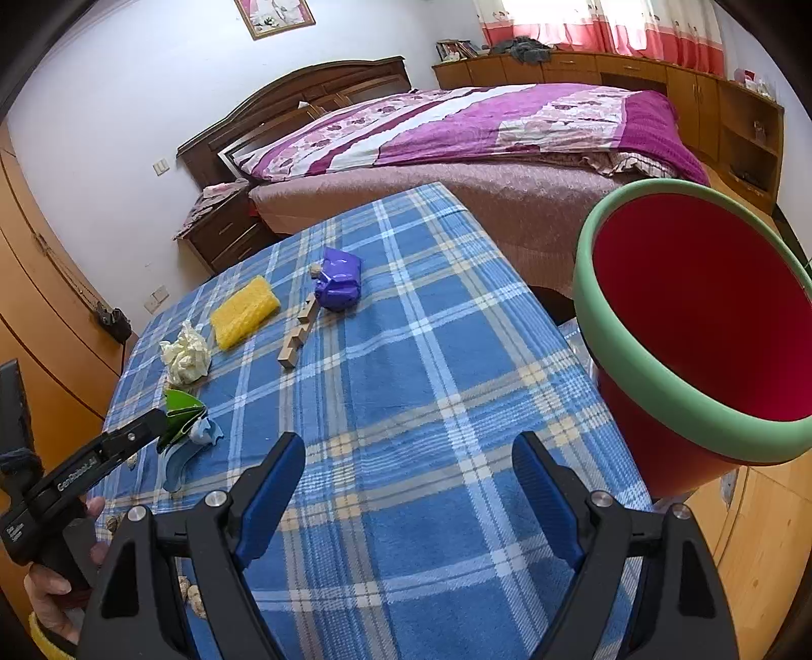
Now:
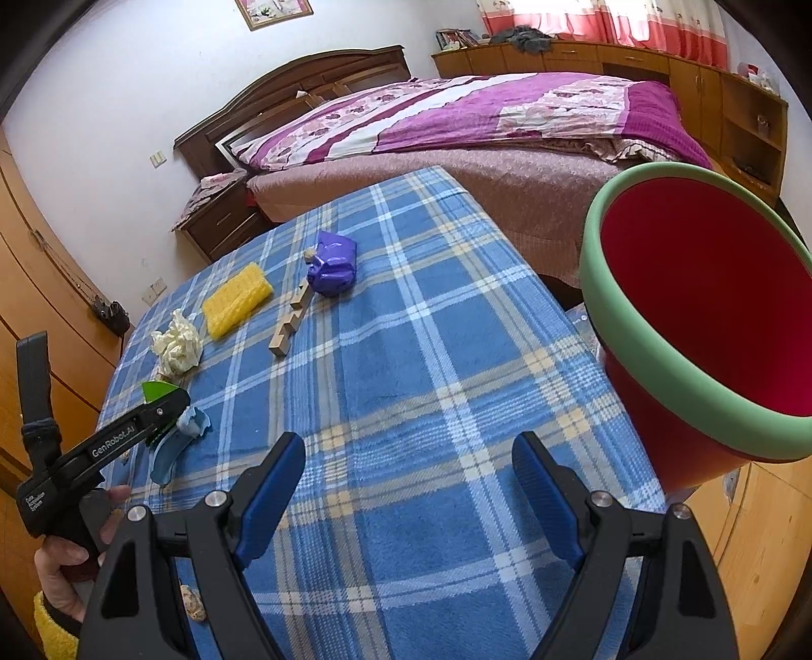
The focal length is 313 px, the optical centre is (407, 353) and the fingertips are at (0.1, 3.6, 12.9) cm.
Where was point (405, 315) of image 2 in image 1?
[408, 330]
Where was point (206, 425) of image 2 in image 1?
[217, 434]
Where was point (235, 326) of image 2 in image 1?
[243, 338]
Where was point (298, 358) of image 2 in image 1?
[306, 370]
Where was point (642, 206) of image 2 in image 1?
[636, 223]
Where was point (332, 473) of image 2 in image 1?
[340, 477]
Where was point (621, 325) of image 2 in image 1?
[610, 340]
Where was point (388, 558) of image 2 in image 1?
[394, 555]
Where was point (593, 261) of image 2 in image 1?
[584, 278]
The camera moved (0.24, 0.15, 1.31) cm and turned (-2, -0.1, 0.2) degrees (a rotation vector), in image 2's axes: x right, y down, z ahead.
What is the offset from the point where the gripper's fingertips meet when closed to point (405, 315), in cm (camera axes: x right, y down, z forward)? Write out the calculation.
In image 1: (408, 330)
Lens distortion: small
Without the rotation = (408, 330) rotated by (2, 0.1, -0.2) degrees = (408, 319)
Parallax in y = 319 - 315 = 4 px, too small to triangulate
Depth: about 19.8 cm
Right of the camera = (x - centre x) * depth / focal length = (405 - 407) * 19.8 / 313 = -0.1 cm
Down from the camera = (y - centre y) * depth / focal length = (315 - 353) * 19.8 / 313 = -2.4 cm
From the fingertips = (right, down, depth) - fingertips = (-0.1, -2.4, 19.8) - (0.1, 3.6, 12.9) = (-0.2, -6.0, 6.9) cm
Would the fingertips close on that exact spot? no
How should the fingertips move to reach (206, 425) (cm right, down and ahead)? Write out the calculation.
In image 1: (217, 434)
Lens distortion: too large to triangulate
Depth: about 19.2 cm
Right of the camera: about -14.9 cm
Down from the camera: about 5.4 cm
From the fingertips = (right, down, depth) - fingertips = (-14.9, 5.4, 19.2) - (0.1, 3.6, 12.9) = (-15.0, 1.8, 6.3) cm
Would the fingertips close on that exact spot? no
